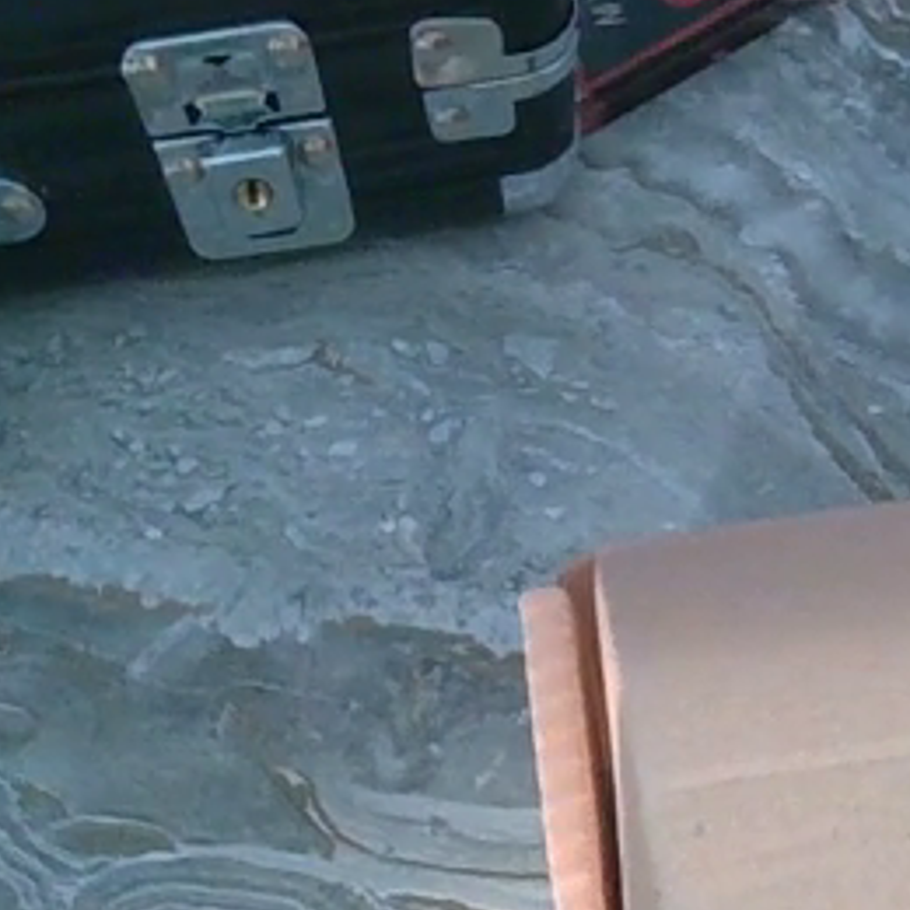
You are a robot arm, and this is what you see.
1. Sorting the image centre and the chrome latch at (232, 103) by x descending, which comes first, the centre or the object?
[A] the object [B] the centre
B
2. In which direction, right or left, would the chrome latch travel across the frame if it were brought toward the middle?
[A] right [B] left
A
